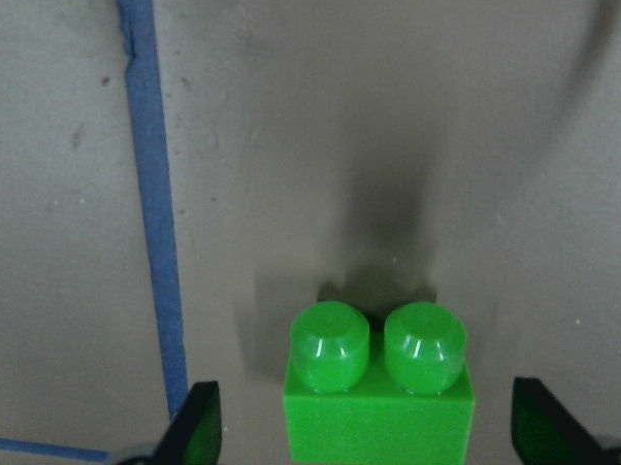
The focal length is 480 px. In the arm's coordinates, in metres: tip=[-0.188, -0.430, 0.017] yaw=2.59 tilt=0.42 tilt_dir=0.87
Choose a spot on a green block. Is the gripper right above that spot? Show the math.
Green block: at (372, 423)
Going straight down, the gripper lands at: (364, 393)
Offset right in the image ≈ 0.003 m
Offset up in the image ≈ -0.010 m
Image right, in the arm's axes = (cos(yaw), sin(yaw)) = (cos(2.59), sin(2.59)) = (-0.852, 0.524)
Image up, in the arm's axes = (-sin(yaw), cos(yaw)) = (-0.524, -0.852)
Move = offset right · image right + offset up · image up = 0.003 · (-0.852, 0.524) + (-0.010) · (-0.524, -0.852) = (0.003, 0.010) m
Goal = tip + move = (-0.188, -0.430) + (0.003, 0.010) = (-0.185, -0.420) m
Length of the move = √(0.003² + 0.010²) = 0.010 m
Lined up (within 0.02 m)? 0.010 < 0.02, so yes
